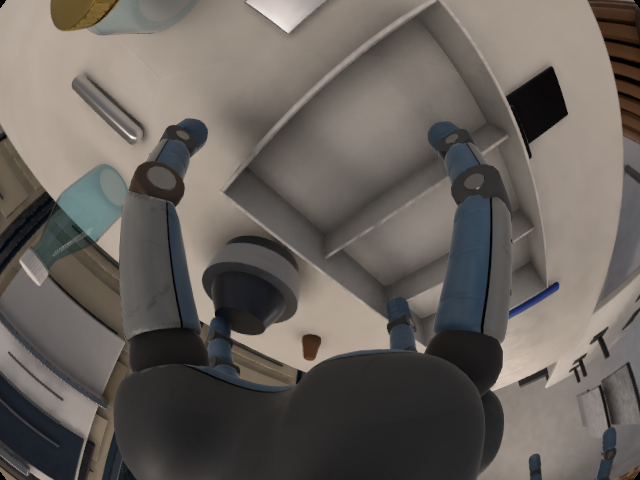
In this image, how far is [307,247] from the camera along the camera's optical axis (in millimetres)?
191

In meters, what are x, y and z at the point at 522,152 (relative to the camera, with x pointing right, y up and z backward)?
(0.133, 0.057, -0.109)

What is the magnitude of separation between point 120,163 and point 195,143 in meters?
0.184

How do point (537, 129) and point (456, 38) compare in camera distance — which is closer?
point (456, 38)

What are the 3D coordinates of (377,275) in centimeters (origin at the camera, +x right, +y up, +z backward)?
(6.3, -3.9, -25.4)

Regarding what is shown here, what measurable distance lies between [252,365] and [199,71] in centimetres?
145.0

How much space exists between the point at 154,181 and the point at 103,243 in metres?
0.375

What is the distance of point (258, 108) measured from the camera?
0.515ft

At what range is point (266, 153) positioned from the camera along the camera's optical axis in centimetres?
17.7

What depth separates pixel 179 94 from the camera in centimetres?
14.8

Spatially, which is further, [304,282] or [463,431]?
[304,282]

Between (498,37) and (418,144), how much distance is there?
0.117m

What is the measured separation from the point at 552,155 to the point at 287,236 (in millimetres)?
262

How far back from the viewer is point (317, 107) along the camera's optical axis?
15.1 centimetres

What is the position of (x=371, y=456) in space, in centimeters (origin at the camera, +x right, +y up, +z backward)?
(0.6, -2.6, -2.0)

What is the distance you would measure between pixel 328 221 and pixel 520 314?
388mm

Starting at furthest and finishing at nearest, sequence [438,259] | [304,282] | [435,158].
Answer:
[304,282] → [438,259] → [435,158]

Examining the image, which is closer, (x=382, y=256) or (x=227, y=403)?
(x=227, y=403)

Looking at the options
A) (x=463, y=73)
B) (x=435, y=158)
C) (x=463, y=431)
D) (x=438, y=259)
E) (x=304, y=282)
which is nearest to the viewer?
(x=463, y=431)

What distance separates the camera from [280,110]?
0.157 m

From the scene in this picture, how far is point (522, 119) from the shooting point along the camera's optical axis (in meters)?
0.127

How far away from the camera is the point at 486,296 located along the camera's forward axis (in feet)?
0.163

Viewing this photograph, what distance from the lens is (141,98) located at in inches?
5.76
